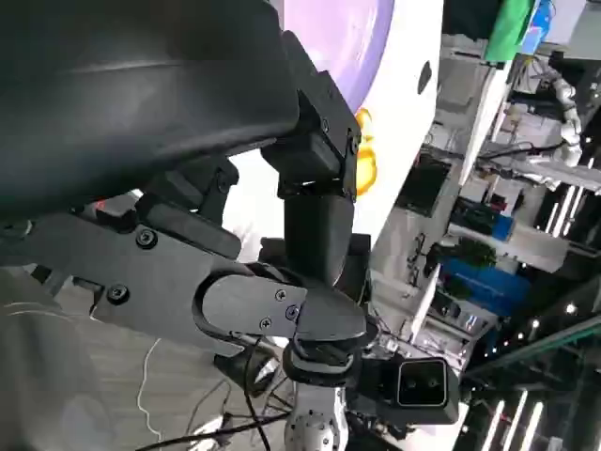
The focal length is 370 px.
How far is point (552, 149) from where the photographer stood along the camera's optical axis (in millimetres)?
2167

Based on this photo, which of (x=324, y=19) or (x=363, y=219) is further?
(x=363, y=219)

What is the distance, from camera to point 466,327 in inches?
183.27

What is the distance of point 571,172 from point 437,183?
76.5 centimetres

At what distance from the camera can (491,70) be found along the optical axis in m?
1.028

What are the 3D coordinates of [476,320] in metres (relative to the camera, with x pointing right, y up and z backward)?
(2.151, -1.186, -4.627)

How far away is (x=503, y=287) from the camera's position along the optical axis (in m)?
4.515

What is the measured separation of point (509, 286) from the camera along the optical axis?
14.719 feet

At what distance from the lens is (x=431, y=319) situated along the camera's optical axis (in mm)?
4822

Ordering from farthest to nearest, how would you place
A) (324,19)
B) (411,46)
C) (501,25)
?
1. (501,25)
2. (411,46)
3. (324,19)

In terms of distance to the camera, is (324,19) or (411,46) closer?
(324,19)

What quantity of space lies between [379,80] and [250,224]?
0.278m

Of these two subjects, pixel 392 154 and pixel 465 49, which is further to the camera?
pixel 465 49

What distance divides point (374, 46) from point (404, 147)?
34.5cm

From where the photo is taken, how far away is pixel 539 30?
3.818 feet

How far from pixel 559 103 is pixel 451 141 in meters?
0.631

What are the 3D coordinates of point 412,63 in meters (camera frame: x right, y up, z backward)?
(0.165, 0.253, -0.566)

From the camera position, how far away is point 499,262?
4.563 metres

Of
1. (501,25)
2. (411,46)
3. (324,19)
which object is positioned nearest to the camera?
(324,19)

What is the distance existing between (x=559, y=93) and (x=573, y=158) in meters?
0.372

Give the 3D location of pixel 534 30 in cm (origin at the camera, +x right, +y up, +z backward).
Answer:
(72.9, 62.7, -116.2)

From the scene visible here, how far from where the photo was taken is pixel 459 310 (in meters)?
4.706

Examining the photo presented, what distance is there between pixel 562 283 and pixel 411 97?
4.638 m
